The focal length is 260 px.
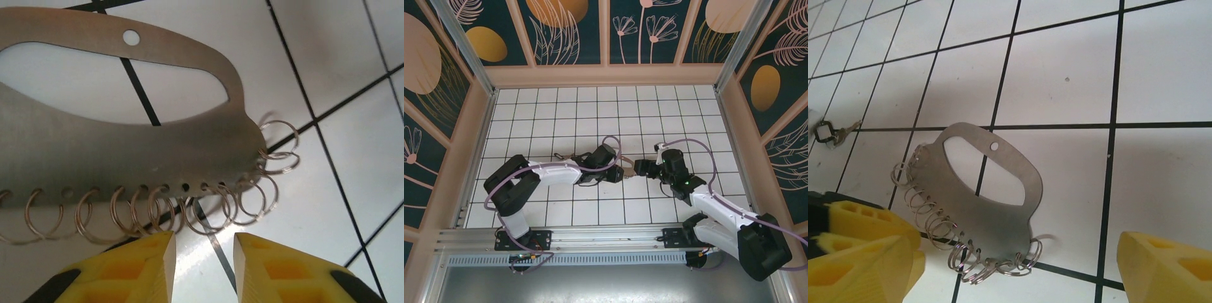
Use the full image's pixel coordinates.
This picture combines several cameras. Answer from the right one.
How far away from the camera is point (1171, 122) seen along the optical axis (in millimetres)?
164

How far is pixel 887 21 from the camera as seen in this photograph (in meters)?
0.387

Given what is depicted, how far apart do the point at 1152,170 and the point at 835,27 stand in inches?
22.54

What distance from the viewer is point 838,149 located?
33.1 centimetres

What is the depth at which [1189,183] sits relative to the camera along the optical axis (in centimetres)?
14.8

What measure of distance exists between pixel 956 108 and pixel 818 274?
20.1 cm

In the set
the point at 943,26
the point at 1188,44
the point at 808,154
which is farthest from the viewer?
the point at 808,154

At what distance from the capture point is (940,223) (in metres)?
0.218

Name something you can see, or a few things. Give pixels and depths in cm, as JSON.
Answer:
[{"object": "white tiled table", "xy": [1165, 71], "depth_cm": 17.6}]

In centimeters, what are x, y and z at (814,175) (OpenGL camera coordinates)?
(-25.9, -3.2, -33.6)

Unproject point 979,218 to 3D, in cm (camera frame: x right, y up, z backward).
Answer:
(-2.4, -5.3, -20.3)

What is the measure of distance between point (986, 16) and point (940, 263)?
0.252m

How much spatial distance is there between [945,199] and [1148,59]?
0.632 ft

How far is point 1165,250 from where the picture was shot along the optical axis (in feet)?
0.242

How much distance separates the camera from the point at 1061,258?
0.544 ft

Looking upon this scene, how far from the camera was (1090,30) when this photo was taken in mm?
215

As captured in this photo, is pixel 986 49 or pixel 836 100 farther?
pixel 836 100

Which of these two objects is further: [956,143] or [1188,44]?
[956,143]
